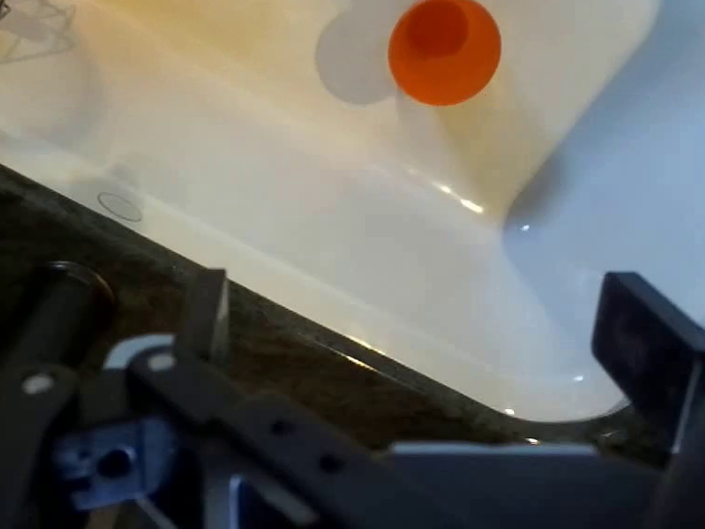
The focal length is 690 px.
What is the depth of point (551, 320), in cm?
53.1
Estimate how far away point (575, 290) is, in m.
0.545
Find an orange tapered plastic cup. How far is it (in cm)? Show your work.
Position in the image: (444, 45)
Opposite edges: (389, 50), (500, 50)
Size in the image = 500 − 389 = 111 px
Actual size ≈ 8.2 cm
Depth = focal length × actual size ÷ size in the image = 690 × 8.2 ÷ 111 = 51.0 cm
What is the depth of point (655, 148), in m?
0.529
